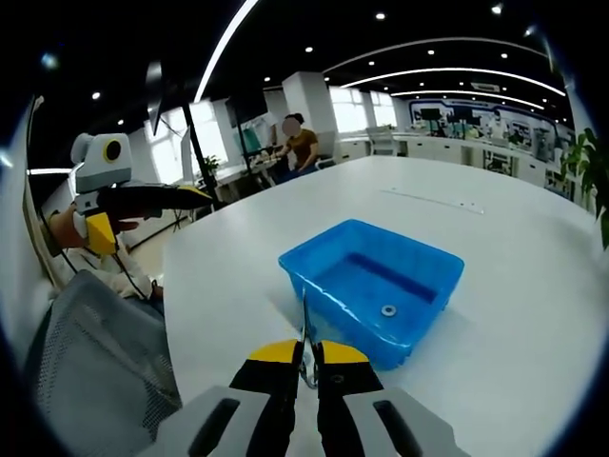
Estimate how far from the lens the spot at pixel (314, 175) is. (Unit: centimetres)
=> About 83.2 cm from the camera.
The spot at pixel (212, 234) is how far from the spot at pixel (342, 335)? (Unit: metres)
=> About 0.433 m, straight-line.
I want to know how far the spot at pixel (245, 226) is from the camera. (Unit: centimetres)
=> Somewhere near 48.6 cm.
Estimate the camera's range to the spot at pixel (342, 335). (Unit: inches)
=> I'd estimate 7.0 in.
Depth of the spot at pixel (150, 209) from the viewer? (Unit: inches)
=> Maybe 7.2 in.
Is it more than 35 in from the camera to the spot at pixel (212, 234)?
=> no
